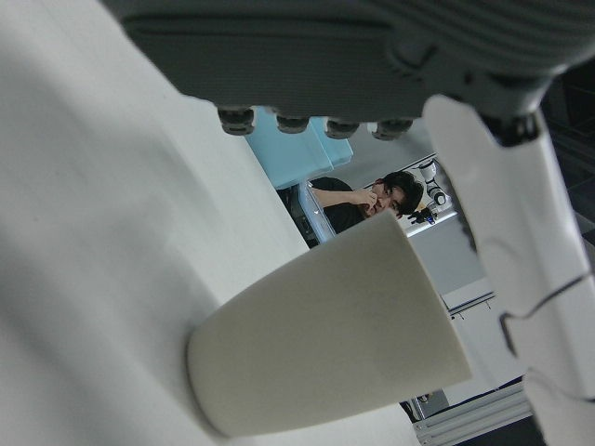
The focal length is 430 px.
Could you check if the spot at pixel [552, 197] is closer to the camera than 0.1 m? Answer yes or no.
yes
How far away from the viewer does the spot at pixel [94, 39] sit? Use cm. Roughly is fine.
approx. 25 cm
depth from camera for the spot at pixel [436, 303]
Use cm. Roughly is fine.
approx. 15 cm
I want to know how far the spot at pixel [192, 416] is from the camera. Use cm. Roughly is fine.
approx. 17 cm
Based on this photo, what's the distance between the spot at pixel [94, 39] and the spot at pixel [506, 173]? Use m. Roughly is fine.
approx. 0.25 m
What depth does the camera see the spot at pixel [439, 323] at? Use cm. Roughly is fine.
approx. 15 cm
